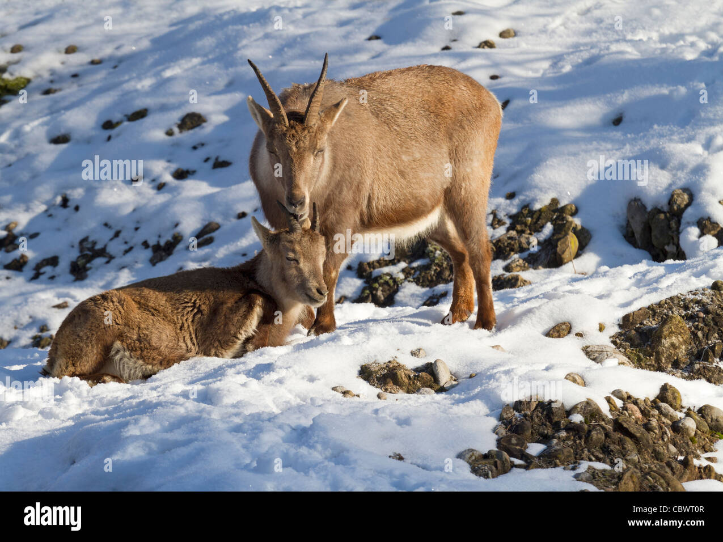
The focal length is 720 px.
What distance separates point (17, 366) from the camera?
24.7 ft

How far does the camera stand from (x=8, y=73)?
58.8ft

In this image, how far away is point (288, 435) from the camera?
14.5ft

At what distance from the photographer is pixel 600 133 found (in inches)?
458

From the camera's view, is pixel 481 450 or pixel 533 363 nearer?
pixel 481 450

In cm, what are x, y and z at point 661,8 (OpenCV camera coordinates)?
(625, -547, 1504)

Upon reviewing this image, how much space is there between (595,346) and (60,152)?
12529mm

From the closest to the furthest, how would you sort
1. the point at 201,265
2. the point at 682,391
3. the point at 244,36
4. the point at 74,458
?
the point at 74,458, the point at 682,391, the point at 201,265, the point at 244,36

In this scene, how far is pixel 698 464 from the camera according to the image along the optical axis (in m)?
4.64

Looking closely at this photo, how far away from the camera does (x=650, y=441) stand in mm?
4681

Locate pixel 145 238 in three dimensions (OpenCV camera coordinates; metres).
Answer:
(-3.76, -0.56, 12.58)

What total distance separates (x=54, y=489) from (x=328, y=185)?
409 cm

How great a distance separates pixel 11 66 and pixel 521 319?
53.0ft

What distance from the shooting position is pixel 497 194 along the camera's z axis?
11274 mm

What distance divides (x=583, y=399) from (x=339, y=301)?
5961 mm

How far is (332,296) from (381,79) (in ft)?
8.60

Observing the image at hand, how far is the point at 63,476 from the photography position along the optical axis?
422cm

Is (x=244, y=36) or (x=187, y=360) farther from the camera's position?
(x=244, y=36)

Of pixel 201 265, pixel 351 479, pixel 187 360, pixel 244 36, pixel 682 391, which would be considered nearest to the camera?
pixel 351 479

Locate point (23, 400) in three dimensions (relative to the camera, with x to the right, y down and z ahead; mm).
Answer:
(-2763, 1059, 5920)

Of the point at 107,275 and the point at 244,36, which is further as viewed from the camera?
the point at 244,36

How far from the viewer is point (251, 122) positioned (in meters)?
14.4

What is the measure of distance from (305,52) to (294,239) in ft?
32.0
